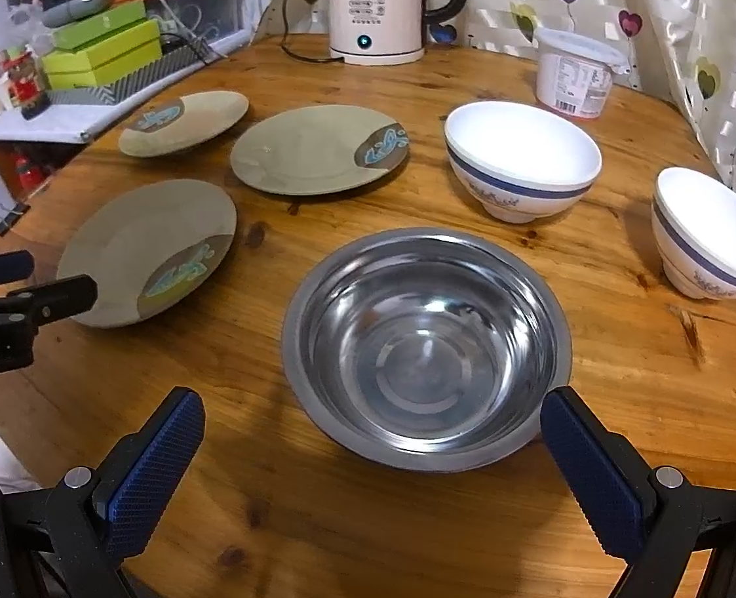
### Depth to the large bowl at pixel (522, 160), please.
27.2 cm

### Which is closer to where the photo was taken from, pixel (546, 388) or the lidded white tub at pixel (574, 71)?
pixel (546, 388)

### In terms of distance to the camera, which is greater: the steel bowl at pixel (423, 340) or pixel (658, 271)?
pixel (658, 271)

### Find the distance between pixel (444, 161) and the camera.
32.7 cm

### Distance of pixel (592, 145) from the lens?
23.8 cm

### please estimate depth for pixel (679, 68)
39.5 cm

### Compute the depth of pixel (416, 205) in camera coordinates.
29.0 cm

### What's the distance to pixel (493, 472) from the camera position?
16.8 cm

